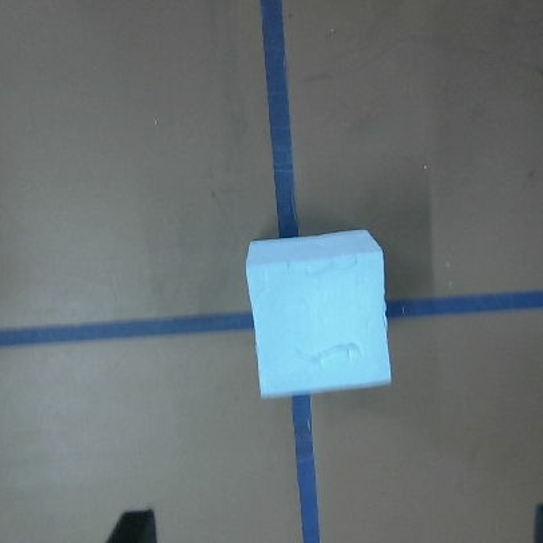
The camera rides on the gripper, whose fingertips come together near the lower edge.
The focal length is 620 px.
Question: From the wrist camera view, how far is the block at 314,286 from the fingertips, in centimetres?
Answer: 12.4 centimeters.

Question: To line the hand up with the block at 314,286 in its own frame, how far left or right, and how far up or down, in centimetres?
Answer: 0.4 centimeters to the left, 5.0 centimeters up.

